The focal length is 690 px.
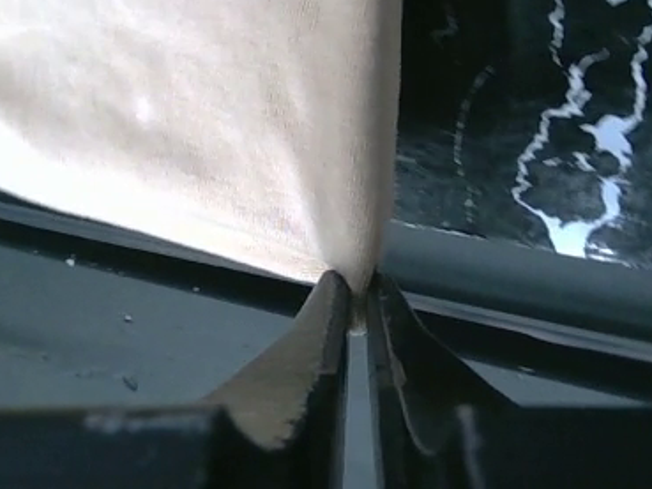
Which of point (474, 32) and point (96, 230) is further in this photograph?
point (96, 230)

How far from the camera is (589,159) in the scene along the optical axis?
0.481ft

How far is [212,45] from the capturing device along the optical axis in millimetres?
155

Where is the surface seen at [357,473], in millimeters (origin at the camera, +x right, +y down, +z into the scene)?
(12, 82, 252)

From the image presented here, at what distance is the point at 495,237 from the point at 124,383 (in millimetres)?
174

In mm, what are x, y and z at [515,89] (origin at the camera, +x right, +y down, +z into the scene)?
(40, -33, 143)

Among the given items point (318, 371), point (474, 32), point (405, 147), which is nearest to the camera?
point (318, 371)

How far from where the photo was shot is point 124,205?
0.191 metres

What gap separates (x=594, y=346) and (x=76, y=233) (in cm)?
17.3

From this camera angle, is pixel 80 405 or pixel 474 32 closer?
pixel 474 32

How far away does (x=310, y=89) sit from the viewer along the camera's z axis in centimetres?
14.6

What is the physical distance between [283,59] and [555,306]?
0.095 meters

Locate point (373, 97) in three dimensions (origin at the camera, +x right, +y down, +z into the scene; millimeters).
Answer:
(10, -30, 140)

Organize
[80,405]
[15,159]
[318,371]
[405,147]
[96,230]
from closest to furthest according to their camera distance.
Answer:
[318,371], [405,147], [15,159], [96,230], [80,405]

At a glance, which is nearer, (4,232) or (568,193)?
(568,193)

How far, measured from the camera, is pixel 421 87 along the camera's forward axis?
152 millimetres

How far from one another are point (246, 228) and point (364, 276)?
0.121 ft

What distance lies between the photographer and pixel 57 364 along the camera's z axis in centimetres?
29.3

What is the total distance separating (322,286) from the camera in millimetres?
138

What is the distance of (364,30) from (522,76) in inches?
1.36

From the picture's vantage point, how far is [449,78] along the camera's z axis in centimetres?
14.8

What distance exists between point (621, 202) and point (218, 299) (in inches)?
5.09

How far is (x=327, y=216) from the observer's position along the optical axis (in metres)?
0.153
